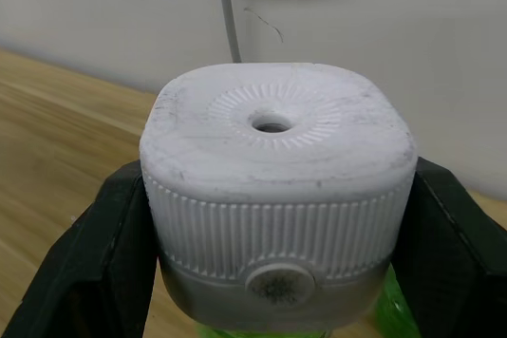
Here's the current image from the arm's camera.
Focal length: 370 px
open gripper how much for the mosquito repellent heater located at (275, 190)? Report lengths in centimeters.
Around 4.9 centimeters, I'd say.

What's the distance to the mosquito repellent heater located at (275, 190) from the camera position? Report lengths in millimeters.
61 millimeters from the camera.

